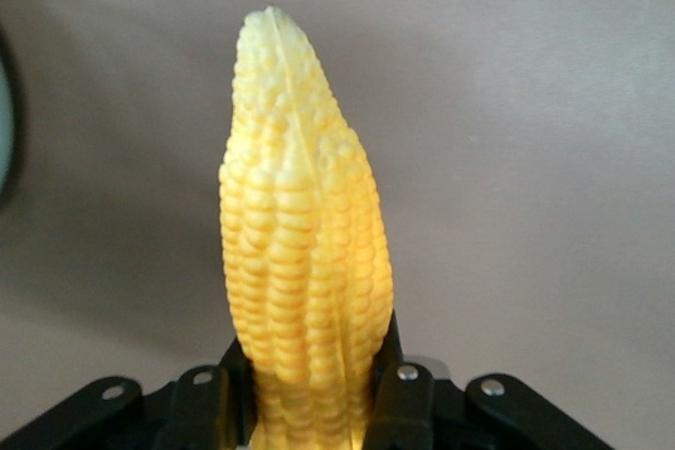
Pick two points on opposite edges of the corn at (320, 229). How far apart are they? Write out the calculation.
Physical size ≈ 4.0 cm
Edge pixels: (224, 241), (381, 222)
Apparent size = sqrt((381 - 224)^2 + (241 - 222)^2) = 158 px
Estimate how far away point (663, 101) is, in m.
0.29
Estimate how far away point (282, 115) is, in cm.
11.1
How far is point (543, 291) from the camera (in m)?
0.33
